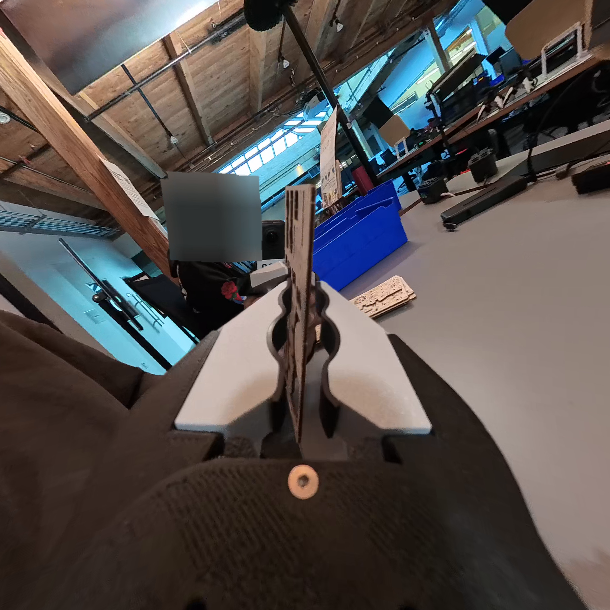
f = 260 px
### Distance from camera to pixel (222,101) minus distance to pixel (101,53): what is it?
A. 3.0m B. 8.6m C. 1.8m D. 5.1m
A

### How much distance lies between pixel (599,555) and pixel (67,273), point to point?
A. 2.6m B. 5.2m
B

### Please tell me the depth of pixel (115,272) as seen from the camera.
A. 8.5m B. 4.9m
B

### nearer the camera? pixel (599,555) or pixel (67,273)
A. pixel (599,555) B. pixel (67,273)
A

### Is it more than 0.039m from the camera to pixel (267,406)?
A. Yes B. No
A

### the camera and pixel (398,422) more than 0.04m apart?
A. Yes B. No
A

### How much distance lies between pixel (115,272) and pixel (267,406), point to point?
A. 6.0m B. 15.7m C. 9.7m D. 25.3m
A

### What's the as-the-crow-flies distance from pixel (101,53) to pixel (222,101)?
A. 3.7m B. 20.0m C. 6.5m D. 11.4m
A

